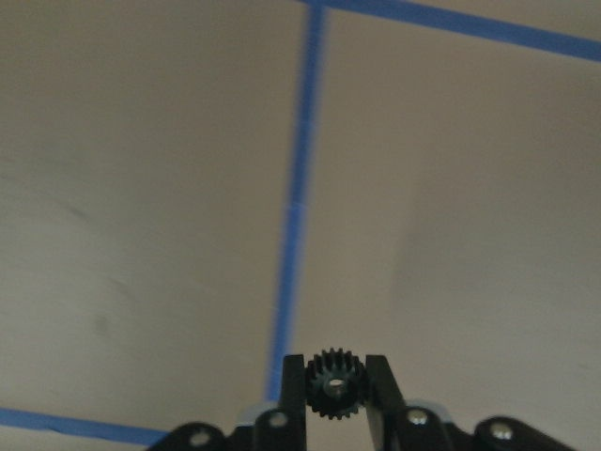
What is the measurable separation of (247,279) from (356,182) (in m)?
0.077

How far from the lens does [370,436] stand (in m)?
0.107

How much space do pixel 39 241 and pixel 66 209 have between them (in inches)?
0.85

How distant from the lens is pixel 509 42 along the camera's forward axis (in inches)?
8.78

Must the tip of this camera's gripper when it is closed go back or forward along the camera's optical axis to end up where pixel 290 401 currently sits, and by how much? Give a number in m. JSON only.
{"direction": "back", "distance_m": 0.040}

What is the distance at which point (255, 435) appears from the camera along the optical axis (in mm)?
104

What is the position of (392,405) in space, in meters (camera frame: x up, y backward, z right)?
(-0.048, -0.116, 0.024)

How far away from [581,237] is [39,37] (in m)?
0.299

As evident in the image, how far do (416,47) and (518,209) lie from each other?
10.1 centimetres

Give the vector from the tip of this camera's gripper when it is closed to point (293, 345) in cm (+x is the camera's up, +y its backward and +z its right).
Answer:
(-0.8, -7.8, -1.7)

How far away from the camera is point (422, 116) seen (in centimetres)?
22.6

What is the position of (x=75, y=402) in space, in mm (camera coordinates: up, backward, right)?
(-97, -237, -124)

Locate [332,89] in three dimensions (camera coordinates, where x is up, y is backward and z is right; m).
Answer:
(0.069, -0.222, 0.015)

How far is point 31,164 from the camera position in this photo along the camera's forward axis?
0.221 metres

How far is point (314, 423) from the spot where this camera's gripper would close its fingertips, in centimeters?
5.0

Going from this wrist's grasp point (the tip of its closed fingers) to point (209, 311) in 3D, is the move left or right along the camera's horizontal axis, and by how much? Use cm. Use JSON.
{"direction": "left", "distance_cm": 6.1}

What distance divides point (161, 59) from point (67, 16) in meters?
0.049

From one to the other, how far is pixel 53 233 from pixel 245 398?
135 mm

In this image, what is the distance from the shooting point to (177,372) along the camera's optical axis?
237 mm

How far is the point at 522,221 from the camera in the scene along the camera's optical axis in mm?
235

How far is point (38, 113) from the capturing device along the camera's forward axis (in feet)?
0.715

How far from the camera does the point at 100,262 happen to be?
0.229 meters
